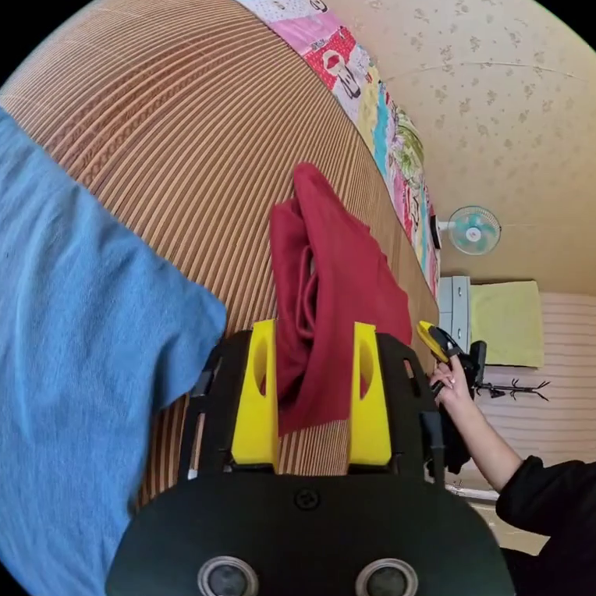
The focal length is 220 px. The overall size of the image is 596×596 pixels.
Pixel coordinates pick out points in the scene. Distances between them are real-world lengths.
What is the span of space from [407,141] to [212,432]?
3.482 feet

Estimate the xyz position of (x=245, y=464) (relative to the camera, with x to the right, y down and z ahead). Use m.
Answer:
(-0.018, 0.052, 0.056)

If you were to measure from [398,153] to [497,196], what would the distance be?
0.889 metres

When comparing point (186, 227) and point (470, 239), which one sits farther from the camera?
point (470, 239)

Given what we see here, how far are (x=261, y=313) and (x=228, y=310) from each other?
0.111 feet

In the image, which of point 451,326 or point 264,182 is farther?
point 451,326

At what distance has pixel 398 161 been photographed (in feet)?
2.312

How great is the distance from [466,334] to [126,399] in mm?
2221

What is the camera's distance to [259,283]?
0.192 metres

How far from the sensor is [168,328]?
0.100 m

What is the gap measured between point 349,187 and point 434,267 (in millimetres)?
1008

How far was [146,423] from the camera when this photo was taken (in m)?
0.082

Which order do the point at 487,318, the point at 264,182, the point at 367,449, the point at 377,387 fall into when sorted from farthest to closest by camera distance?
the point at 487,318
the point at 264,182
the point at 377,387
the point at 367,449

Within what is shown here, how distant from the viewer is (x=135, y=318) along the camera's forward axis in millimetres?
90

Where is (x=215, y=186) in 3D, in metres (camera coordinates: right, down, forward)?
(-0.068, -0.092, 0.163)

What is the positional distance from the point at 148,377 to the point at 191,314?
0.040 meters

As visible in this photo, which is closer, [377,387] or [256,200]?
[377,387]

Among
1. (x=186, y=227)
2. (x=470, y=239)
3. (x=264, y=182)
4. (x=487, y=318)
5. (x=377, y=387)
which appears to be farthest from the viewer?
(x=487, y=318)

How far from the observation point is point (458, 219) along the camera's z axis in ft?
3.455

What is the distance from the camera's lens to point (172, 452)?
4.50 inches

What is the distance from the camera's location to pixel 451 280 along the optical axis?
185.4 centimetres

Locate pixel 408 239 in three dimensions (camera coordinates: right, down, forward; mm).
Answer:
(369, -207, 679)

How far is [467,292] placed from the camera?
1716mm
